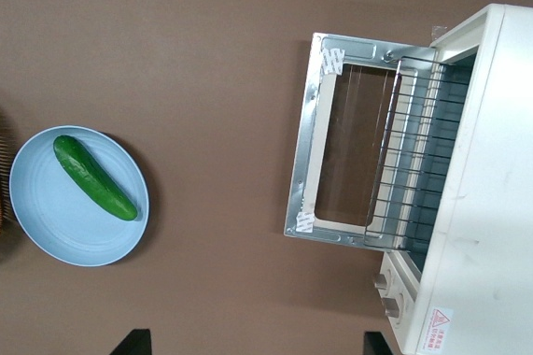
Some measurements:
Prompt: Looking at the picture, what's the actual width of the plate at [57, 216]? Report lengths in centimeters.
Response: Around 22.7 centimeters, I'd say.

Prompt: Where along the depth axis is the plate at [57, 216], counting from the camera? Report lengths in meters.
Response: Estimated at 0.589 meters.

